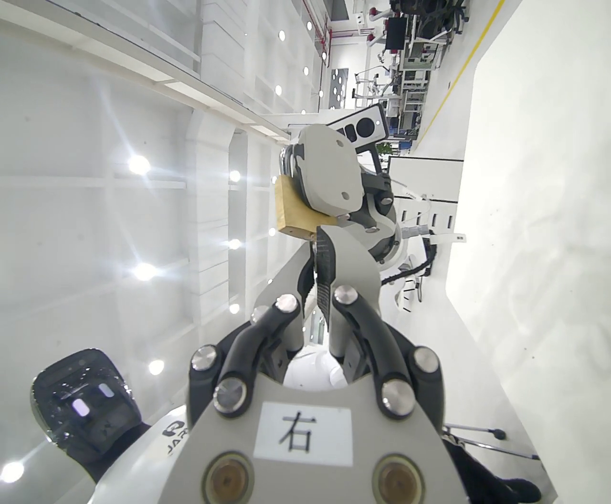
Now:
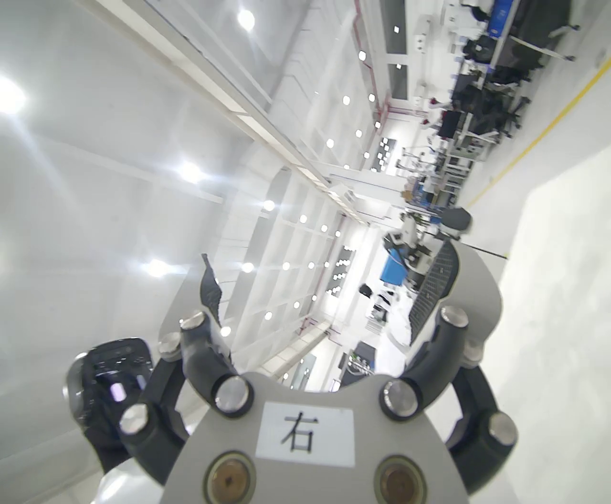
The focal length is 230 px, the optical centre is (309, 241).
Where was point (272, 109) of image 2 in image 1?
[202, 67]
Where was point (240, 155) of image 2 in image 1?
[186, 130]
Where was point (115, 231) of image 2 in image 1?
[84, 249]
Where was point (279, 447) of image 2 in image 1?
on the gripper
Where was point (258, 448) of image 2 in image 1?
on the gripper
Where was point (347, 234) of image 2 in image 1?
hidden
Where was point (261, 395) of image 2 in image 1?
on the gripper
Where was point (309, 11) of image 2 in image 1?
out of view
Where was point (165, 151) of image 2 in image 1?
[102, 148]
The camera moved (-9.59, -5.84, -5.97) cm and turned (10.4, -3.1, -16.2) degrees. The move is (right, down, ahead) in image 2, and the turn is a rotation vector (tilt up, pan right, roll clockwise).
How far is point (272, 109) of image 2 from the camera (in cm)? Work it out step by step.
Same point in image 1: (202, 67)
Lens distortion: too large to triangulate
Depth ≈ 428.5 cm
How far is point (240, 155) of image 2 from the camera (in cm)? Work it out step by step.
Same point in image 1: (186, 130)
Lens distortion: too large to triangulate
Depth ≈ 428.9 cm
